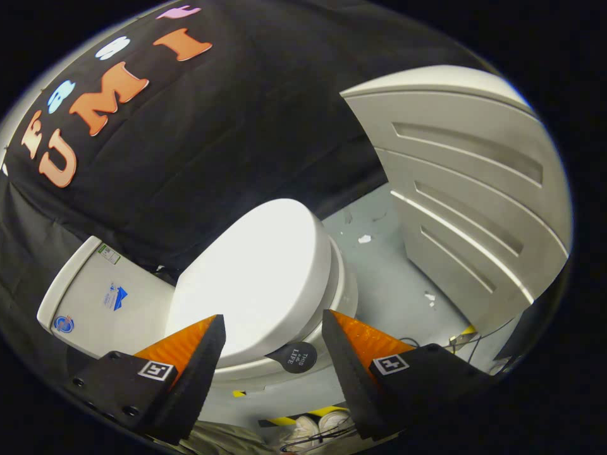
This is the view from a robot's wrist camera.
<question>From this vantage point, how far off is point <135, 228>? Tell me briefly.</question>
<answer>Approximately 84.2 centimeters.</answer>
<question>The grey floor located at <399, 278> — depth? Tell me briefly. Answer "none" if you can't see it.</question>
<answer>Roughly 65.5 centimeters from the viewpoint.</answer>
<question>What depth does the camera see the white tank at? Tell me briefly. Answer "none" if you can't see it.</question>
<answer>Around 29.5 centimeters.</answer>
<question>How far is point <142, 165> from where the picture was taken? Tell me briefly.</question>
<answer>The camera is 67.9 centimeters from point <142, 165>.</answer>
